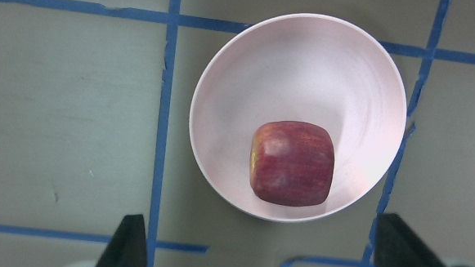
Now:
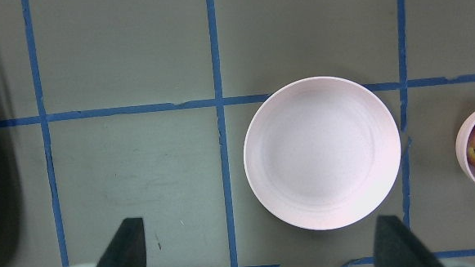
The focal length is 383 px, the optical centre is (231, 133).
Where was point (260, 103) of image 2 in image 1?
[232, 34]
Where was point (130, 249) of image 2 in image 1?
on the gripper
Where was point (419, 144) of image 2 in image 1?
[423, 137]
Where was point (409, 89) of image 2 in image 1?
[434, 61]
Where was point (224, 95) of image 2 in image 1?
[182, 11]
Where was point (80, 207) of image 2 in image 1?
out of view
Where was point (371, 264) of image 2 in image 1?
[321, 265]
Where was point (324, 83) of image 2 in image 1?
[327, 26]
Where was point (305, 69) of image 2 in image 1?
[305, 0]
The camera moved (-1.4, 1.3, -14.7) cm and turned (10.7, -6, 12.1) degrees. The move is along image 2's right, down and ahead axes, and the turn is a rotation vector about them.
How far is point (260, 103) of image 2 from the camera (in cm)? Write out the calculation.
Same point in image 1: (232, 34)
Lens distortion: small
With the camera's turn undone = (232, 34) rotated by (-10.7, 6, -12.1) degrees = (259, 105)
Shift in y = 105 - 103 = 2 px, too small to triangulate
Estimated depth ≈ 50.2 cm
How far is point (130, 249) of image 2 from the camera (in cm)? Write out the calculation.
Same point in image 1: it moves with the camera, so can't triangulate
Estimated depth ≈ 12.6 cm
